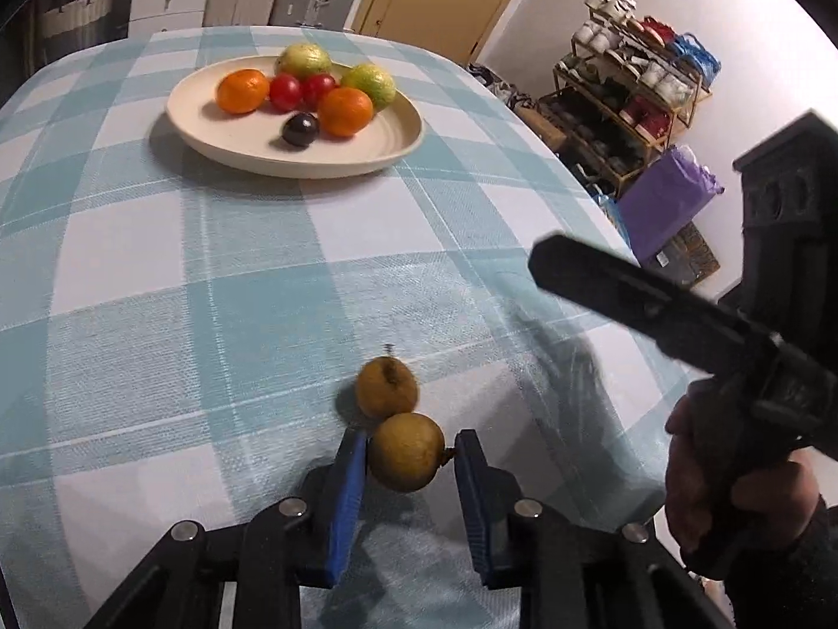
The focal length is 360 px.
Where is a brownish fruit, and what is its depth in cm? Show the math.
Location: (408, 450)
Opposite edges: (379, 481), (433, 421)
Span in the image = sqrt((433 - 379)^2 + (481 - 421)^2) = 81 px
Actual span: about 2.8 cm
Distance = focal length * actual span / span in the image = 360 * 2.8 / 81 = 12.4 cm
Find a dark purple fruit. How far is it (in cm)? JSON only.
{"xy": [300, 128], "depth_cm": 20.2}
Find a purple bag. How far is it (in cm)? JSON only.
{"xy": [677, 186], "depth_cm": 110.0}
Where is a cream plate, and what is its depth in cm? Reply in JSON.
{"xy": [248, 141], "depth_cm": 20.5}
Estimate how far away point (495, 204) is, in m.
0.281
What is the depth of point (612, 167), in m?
1.393
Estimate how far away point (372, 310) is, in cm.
17.9
